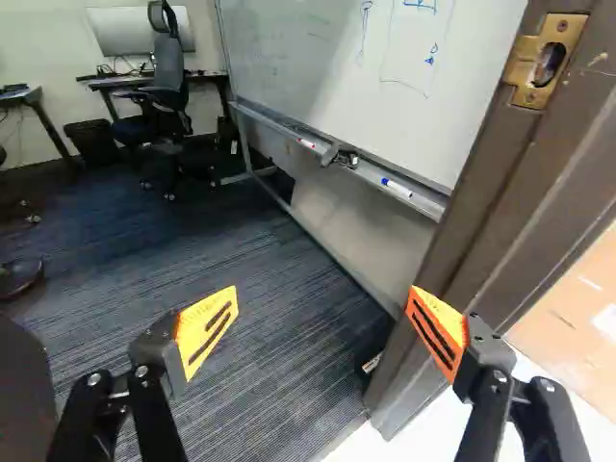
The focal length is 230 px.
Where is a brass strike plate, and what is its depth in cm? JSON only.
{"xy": [563, 29], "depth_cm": 16.7}
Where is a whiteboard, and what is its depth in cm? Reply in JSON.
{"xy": [395, 77], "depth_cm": 62.2}
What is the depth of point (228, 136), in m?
2.625
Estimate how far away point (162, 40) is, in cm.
160.9
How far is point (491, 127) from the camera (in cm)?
23.3
